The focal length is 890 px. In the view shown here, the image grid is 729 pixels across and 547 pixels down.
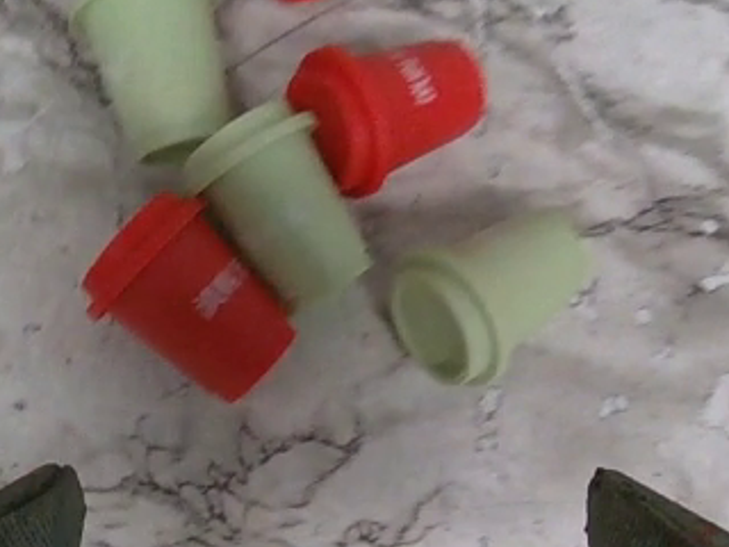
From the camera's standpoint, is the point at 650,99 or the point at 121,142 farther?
the point at 650,99

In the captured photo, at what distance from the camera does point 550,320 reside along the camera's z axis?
23.9 centimetres

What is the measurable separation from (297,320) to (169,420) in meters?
0.040

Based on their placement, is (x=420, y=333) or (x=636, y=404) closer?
(x=420, y=333)

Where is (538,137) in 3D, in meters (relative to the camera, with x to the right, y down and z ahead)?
(0.048, -0.037, 0.253)

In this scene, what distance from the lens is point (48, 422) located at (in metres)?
0.206

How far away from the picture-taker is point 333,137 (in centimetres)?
21.2

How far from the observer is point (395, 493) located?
8.56 inches

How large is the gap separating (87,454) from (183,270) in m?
0.053

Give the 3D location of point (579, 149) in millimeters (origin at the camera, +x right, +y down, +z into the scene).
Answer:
(60, -34, 254)

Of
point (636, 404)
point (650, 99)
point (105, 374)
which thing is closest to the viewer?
point (105, 374)

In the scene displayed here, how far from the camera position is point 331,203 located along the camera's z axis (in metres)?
0.208

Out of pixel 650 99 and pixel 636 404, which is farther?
pixel 650 99

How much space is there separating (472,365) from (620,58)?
11.4cm

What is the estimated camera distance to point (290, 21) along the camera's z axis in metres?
0.248

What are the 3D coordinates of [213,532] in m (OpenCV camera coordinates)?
(-0.036, 0.062, 0.207)

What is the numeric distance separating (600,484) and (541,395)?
0.289ft

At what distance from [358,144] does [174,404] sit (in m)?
0.075

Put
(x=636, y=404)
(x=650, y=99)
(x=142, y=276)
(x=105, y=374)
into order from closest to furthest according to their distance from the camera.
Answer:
(x=142, y=276) → (x=105, y=374) → (x=636, y=404) → (x=650, y=99)

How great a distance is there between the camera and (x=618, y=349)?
24.0 cm

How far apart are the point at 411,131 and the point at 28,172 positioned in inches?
3.73

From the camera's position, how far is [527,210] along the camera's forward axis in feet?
0.807

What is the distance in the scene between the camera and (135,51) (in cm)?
20.9
